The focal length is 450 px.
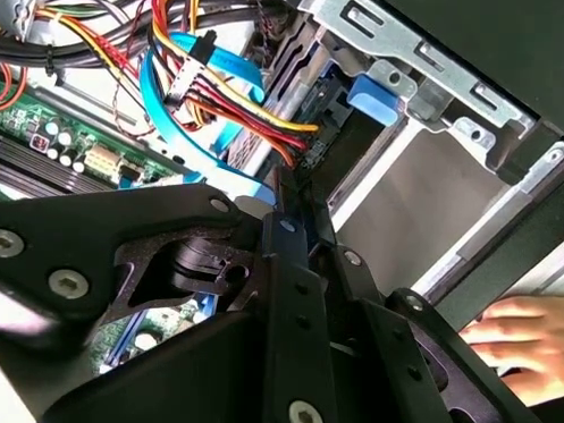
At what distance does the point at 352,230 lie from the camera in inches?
11.80

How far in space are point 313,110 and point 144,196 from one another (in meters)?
0.078

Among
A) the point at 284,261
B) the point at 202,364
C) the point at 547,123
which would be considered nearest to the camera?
the point at 202,364

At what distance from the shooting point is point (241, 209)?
0.131m

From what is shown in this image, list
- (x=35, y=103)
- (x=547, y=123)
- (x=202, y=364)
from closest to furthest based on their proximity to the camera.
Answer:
(x=202, y=364)
(x=547, y=123)
(x=35, y=103)

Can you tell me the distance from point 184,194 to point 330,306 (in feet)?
0.149

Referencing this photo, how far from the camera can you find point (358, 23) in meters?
0.127

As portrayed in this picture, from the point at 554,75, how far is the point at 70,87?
26.8 centimetres

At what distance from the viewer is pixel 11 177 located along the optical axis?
29.9 cm

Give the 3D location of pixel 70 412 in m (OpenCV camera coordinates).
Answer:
(-0.028, 0.026, 0.056)

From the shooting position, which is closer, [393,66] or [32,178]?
[393,66]

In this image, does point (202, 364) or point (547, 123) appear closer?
point (202, 364)

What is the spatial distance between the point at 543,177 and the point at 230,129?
0.144m

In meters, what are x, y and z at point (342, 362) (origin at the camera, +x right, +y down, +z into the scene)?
(0.012, 0.030, 0.089)

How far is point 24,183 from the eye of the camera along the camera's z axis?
30.2cm

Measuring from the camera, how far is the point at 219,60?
181 mm

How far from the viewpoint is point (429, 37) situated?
13.0cm

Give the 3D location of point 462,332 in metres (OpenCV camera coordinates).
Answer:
(0.166, 0.112, 0.414)

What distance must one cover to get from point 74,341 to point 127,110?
0.255 m

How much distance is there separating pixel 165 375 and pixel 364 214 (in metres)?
0.238

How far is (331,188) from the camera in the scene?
170 millimetres

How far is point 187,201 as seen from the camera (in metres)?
0.107

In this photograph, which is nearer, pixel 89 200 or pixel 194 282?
pixel 89 200
